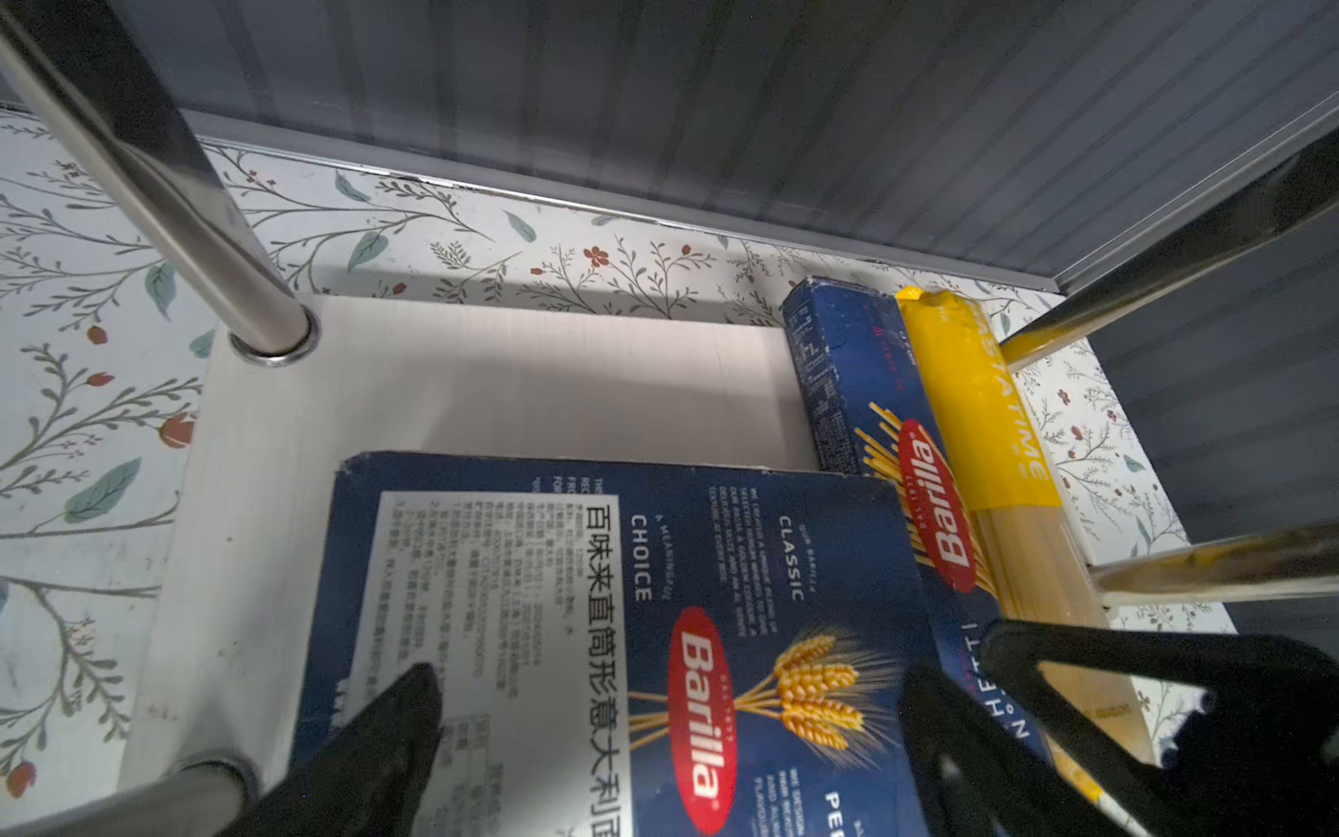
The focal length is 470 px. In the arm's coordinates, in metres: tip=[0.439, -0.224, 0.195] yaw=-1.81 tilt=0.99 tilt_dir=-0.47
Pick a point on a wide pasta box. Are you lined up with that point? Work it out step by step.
Wide pasta box: at (724, 566)
Where the gripper would land if lowered straight down: (618, 688)
Error right in the image ~ 0.034 m
Error up in the image ~ 0.032 m
Image right, in the arm's axes = (cos(yaw), sin(yaw)) = (cos(-1.81), sin(-1.81)) = (-0.237, -0.972)
Image up, in the arm's axes = (-sin(yaw), cos(yaw)) = (0.972, -0.237)
Move = error right * image right + error up * image up = 0.034 * (-0.237, -0.972) + 0.032 * (0.972, -0.237) = (0.023, -0.041) m
Goal = tip + move = (0.439, -0.224) + (0.023, -0.041) = (0.462, -0.265) m
Distance to move = sqrt(0.023**2 + (-0.041)**2) = 0.047 m
Lined up (within 0.02 m)? 0.047 >= 0.02, so no
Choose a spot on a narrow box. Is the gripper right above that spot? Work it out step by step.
Narrow box: at (856, 405)
Where the gripper would land if lowered straight down: (618, 688)
Error right in the image ~ 0.135 m
Error up in the image ~ 0.123 m
Image right, in the arm's axes = (cos(yaw), sin(yaw)) = (cos(-1.81), sin(-1.81)) = (-0.237, -0.972)
Image up, in the arm's axes = (-sin(yaw), cos(yaw)) = (0.972, -0.237)
Move = error right * image right + error up * image up = 0.135 * (-0.237, -0.972) + 0.123 * (0.972, -0.237) = (0.088, -0.160) m
Goal = tip + move = (0.439, -0.224) + (0.088, -0.160) = (0.527, -0.384) m
Distance to move = sqrt(0.088**2 + (-0.160)**2) = 0.183 m
Lined up (within 0.02 m)? 0.183 >= 0.02, so no
